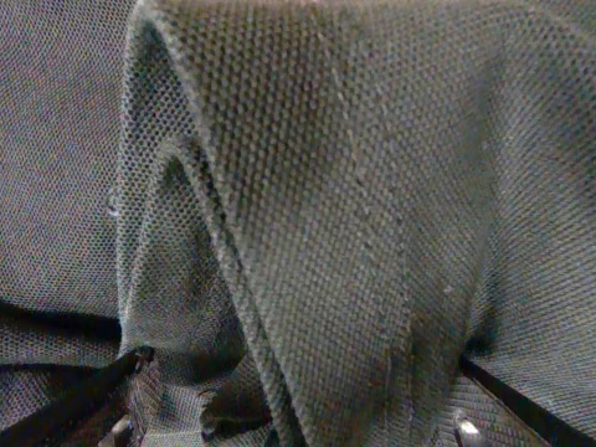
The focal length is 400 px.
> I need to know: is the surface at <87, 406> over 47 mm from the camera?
yep
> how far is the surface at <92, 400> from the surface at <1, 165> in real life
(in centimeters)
7.1 cm
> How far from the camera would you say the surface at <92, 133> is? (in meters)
0.100 m
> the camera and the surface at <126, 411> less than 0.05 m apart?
nope
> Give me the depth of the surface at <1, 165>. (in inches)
4.0 in
